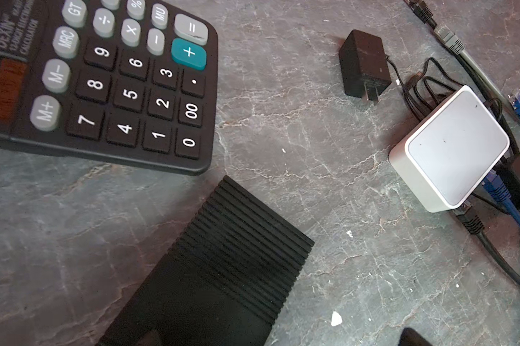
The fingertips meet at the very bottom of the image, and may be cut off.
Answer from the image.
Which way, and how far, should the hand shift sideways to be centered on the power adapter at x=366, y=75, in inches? Right by 3.1 inches.
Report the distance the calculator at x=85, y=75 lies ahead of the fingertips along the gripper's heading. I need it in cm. 8.8 centimetres.
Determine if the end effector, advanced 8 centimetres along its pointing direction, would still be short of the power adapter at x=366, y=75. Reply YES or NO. YES.
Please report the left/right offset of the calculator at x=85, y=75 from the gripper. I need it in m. Left by 0.104 metres.
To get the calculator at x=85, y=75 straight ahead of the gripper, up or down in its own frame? Up.
